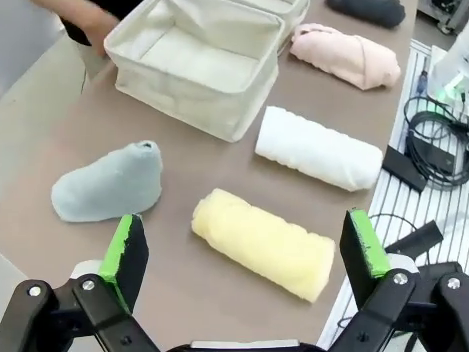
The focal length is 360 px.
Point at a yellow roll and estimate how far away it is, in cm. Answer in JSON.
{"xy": [292, 257], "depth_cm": 48.9}
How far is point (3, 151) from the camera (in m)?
1.539
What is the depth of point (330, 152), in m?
0.578
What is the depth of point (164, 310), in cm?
49.6
